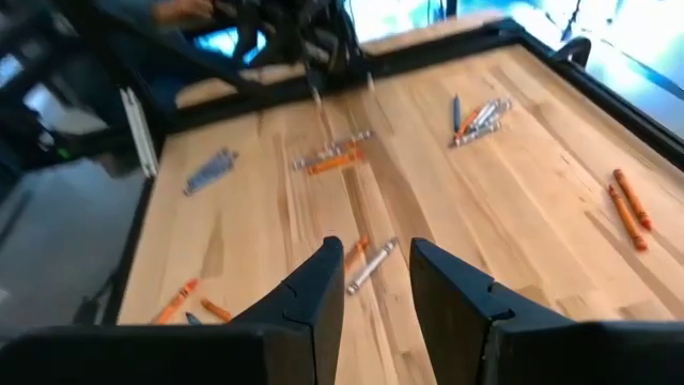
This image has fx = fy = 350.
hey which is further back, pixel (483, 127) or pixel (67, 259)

pixel (67, 259)

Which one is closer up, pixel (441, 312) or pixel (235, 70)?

pixel (441, 312)

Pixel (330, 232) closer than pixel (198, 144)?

yes

